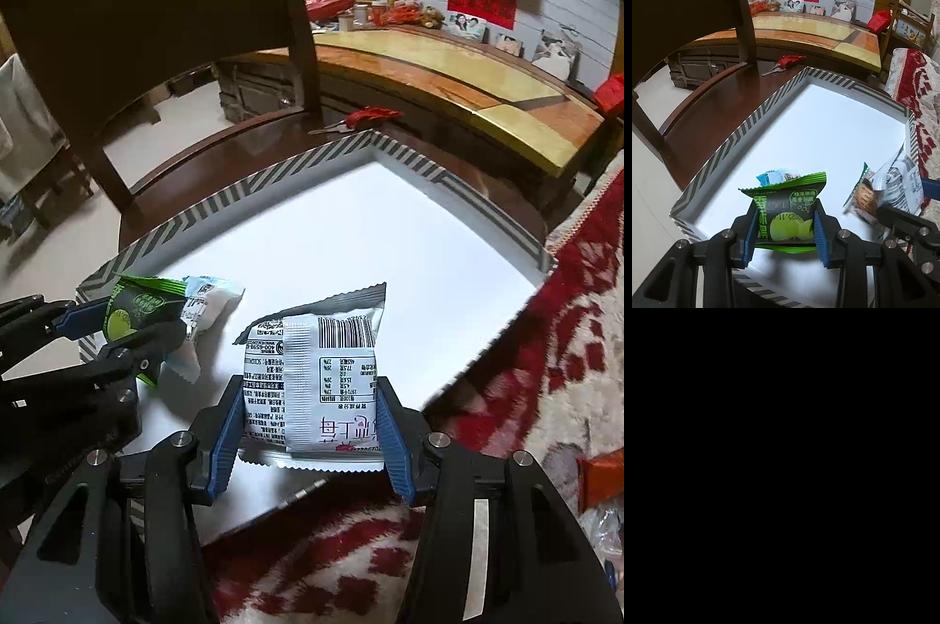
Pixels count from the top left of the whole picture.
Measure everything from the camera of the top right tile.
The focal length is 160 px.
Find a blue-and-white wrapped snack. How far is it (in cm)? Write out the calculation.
Location: (778, 177)
Endpoints: (758, 180), (798, 171)
Span in the image = √((798 - 758)² + (180 - 171)²) = 41 px
Actual span ≈ 4.2 cm
Distance = focal length · actual span / span in the image = 160 · 4.2 / 41 = 16.4 cm
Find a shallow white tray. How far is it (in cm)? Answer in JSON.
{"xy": [761, 115], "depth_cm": 21.0}
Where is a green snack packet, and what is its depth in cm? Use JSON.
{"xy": [784, 209], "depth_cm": 9.8}
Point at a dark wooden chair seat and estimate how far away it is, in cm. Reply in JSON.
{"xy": [704, 118], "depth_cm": 25.0}
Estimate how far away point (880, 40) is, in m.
0.880
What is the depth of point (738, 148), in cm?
19.5
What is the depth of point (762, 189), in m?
0.105
